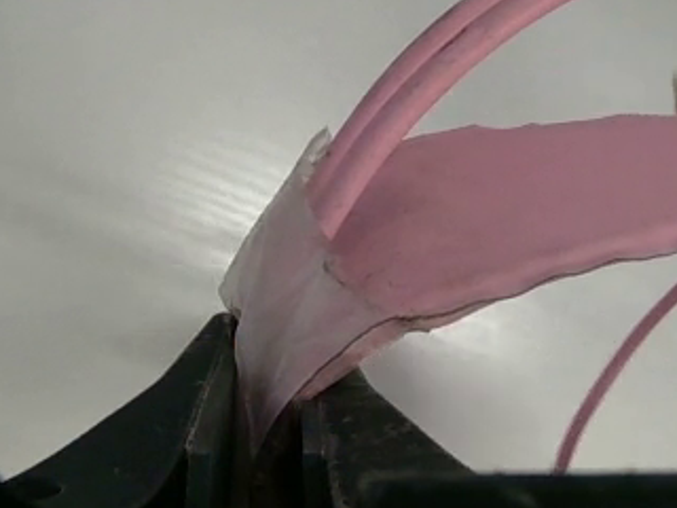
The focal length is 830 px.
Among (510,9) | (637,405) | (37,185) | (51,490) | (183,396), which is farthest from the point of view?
(637,405)

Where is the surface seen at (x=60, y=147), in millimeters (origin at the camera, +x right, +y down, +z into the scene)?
(-98, -37, 286)

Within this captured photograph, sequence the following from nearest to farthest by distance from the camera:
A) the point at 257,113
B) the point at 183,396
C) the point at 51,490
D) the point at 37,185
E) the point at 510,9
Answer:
the point at 51,490, the point at 183,396, the point at 510,9, the point at 37,185, the point at 257,113

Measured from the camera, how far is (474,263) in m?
0.114

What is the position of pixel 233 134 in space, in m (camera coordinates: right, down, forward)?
(-0.040, -0.045, 0.310)

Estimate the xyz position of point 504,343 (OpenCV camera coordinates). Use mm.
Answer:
(68, 37, 342)

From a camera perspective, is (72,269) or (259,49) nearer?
(72,269)

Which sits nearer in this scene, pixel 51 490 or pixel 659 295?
pixel 51 490

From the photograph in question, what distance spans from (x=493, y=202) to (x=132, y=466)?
0.219ft

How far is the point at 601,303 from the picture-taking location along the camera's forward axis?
0.362 metres

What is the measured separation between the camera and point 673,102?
0.390m

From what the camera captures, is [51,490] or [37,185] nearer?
[51,490]

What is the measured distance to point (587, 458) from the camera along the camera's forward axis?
35.0cm

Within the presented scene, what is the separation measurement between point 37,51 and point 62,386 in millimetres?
117

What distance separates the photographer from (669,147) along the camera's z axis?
0.132 meters

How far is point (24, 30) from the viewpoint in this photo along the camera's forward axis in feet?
0.937

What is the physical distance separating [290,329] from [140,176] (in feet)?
0.649

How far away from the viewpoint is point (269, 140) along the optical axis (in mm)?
315

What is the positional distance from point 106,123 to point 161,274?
5.7 centimetres

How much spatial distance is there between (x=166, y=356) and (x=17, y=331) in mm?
51

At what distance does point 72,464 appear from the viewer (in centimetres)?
8.0

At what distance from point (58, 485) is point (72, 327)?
218 millimetres

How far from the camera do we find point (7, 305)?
0.898 feet
